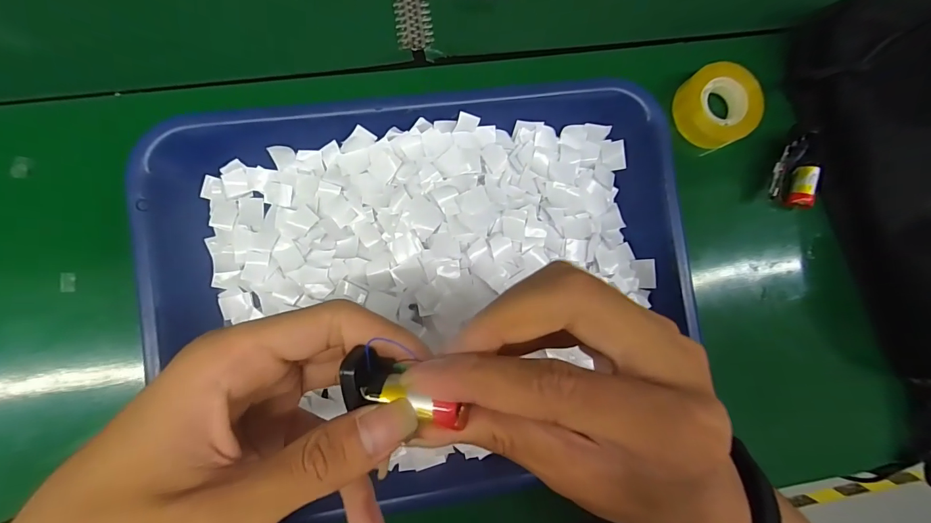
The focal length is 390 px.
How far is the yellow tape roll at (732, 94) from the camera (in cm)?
29.0
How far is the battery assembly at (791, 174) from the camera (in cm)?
29.0
